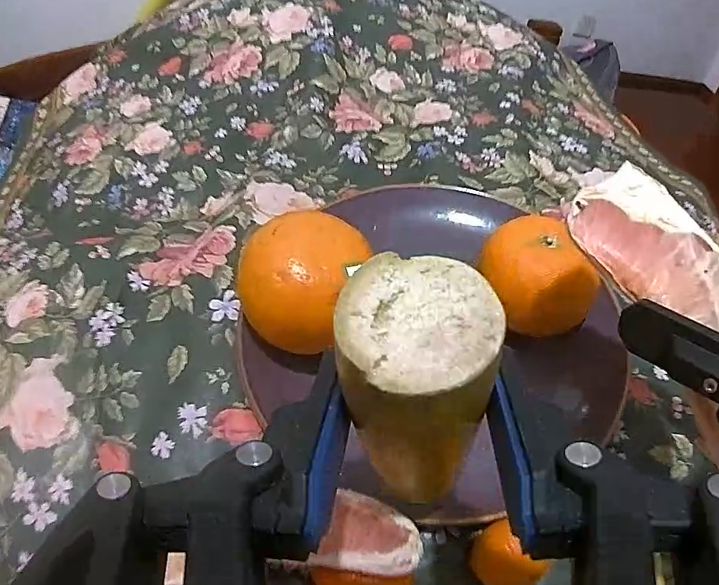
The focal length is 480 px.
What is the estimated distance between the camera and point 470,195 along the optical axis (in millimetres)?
281

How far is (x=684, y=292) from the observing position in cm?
12.9

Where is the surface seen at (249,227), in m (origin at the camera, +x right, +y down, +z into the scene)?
(-0.067, -0.038, 0.281)

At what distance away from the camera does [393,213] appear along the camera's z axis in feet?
0.916

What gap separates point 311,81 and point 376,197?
0.629 feet

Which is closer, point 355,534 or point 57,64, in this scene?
point 355,534

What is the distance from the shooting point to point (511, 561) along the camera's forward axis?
5.96 inches

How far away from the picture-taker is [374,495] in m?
0.182

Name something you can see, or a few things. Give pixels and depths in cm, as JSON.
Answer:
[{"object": "floral cloth", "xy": [110, 286], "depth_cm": 24.5}, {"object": "pomelo slice", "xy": [370, 535], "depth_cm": 14.5}, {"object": "dark purple plate", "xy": [569, 371], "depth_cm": 22.2}]

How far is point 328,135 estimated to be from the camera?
1.269ft

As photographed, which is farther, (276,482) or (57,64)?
(57,64)

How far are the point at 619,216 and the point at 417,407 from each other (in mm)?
105

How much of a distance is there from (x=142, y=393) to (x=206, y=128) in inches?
10.43

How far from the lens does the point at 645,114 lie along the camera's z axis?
1598 millimetres

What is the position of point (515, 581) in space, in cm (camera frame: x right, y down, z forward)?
(5.5, 11.2, 15.2)

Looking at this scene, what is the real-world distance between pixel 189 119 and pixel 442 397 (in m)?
0.398

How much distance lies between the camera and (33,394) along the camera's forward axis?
0.190 meters

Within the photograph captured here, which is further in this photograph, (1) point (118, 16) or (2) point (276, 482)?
(1) point (118, 16)
